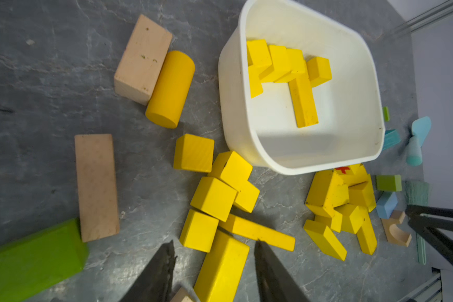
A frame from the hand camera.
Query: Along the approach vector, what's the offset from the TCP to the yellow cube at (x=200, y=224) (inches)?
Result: About 2.3 inches.
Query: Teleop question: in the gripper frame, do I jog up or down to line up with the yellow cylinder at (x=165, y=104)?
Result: It's up.
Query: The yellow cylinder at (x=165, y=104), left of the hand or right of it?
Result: Left, judging by the image.
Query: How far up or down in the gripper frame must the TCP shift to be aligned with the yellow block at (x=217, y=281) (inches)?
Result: Move the gripper 3.1 inches down.
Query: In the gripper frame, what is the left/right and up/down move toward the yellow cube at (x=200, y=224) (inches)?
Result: Move 0.4 inches left and 1.8 inches down.
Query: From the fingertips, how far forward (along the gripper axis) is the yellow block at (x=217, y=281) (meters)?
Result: Roughly 0.030 meters.
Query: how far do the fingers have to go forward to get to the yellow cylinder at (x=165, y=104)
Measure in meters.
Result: I'd say 0.089 meters.
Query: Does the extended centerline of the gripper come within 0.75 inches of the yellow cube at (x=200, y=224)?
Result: no
